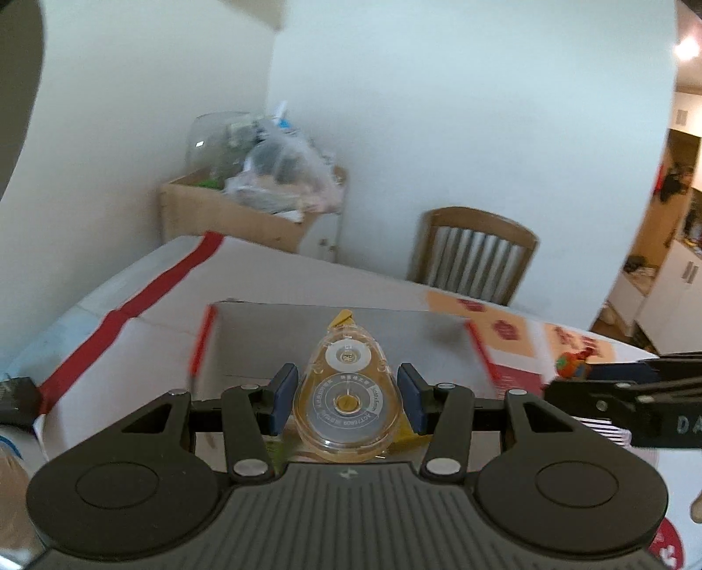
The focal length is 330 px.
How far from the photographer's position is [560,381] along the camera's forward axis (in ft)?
0.460

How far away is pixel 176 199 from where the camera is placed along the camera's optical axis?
2.032ft

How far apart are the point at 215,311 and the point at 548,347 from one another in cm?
54.6

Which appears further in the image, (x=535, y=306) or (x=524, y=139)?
(x=535, y=306)

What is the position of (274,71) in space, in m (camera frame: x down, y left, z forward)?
(-0.792, 0.262, 0.966)

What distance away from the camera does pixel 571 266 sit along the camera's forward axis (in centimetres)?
114.4

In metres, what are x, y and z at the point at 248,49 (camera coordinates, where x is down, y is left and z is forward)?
(-0.737, 0.303, 0.767)

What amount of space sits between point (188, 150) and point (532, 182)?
3.606 feet

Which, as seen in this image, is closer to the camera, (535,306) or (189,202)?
(189,202)

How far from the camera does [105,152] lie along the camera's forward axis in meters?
0.435

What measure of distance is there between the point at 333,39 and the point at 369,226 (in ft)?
2.367

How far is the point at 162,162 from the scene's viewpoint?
2.000 ft

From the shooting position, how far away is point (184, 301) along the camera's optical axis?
0.461 metres

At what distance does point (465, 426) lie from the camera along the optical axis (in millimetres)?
76

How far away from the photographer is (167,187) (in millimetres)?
608

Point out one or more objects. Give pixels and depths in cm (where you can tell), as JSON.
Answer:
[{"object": "clear teardrop-shaped plastic tape dispenser", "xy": [347, 401]}, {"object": "open white cardboard box", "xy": [307, 333], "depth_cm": 33.9}]

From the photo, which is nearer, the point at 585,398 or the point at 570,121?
the point at 585,398

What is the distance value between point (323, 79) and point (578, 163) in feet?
3.220
